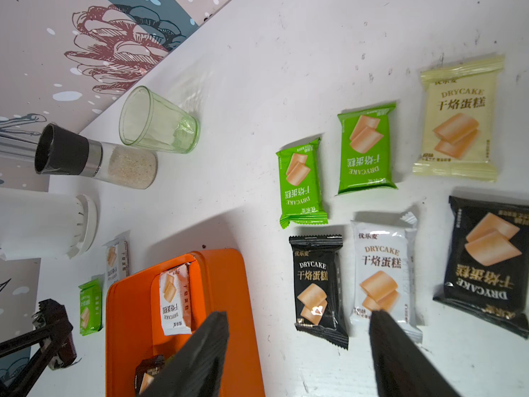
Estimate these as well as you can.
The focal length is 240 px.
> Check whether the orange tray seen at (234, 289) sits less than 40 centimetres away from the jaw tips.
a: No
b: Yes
b: Yes
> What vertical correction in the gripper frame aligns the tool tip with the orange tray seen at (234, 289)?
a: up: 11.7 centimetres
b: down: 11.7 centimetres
b: down: 11.7 centimetres
